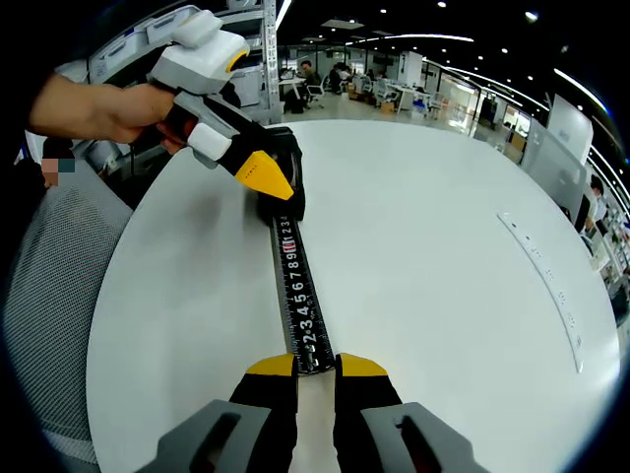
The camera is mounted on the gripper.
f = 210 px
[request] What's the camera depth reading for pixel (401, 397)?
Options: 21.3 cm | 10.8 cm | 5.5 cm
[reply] 10.8 cm
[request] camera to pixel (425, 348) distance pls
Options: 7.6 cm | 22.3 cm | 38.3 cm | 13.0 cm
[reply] 13.0 cm
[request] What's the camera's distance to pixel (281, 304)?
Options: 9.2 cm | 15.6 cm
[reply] 15.6 cm
